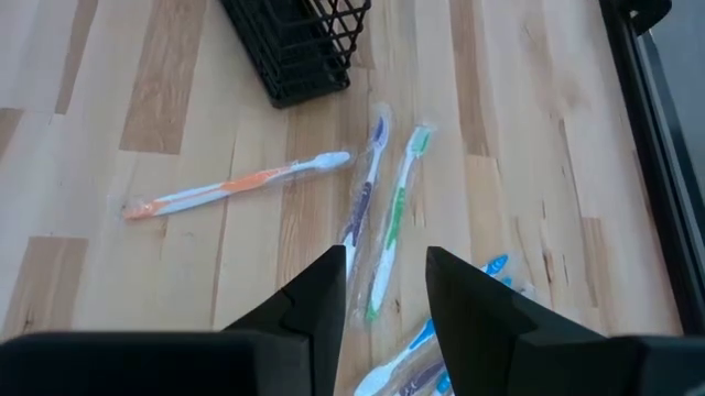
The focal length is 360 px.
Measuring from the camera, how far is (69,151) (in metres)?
0.279

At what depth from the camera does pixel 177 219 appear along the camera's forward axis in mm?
282

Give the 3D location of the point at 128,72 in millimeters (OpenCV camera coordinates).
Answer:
(-196, -111, 309)

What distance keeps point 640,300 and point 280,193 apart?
371 mm

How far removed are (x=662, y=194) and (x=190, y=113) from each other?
492 mm

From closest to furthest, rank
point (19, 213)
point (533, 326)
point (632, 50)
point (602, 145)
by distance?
1. point (533, 326)
2. point (19, 213)
3. point (602, 145)
4. point (632, 50)

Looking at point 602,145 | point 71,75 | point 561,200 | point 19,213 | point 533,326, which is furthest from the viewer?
point 602,145

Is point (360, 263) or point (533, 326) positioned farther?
point (360, 263)

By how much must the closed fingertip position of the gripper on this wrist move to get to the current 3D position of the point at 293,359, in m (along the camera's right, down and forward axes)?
(-0.019, 0.003, -0.061)

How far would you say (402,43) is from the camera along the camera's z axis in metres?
0.386

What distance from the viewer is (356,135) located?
13.36 inches

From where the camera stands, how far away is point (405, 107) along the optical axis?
0.362m

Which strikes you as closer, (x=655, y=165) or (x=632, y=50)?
(x=655, y=165)

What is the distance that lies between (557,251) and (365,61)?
27.2 cm

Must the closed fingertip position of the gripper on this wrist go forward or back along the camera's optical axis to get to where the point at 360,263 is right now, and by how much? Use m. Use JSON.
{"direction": "forward", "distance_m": 0.193}

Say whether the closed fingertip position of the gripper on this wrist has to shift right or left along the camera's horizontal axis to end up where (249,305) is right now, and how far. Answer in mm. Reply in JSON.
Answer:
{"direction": "left", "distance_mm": 90}

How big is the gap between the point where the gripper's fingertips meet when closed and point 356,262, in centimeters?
19.5

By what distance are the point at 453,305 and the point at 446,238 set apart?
25.4 centimetres

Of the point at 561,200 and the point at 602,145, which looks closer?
the point at 561,200

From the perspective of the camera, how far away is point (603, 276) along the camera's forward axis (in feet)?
1.161

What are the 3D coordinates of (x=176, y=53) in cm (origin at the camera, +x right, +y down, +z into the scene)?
(-16.1, -13.3, 32.4)

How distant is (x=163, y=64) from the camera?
0.318 m

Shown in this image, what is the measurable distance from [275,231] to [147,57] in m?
0.196

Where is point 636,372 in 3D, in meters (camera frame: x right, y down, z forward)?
(0.029, 0.018, 0.036)

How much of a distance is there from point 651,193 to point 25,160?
599 mm

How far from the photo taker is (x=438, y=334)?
0.304 ft

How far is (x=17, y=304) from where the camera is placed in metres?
0.243
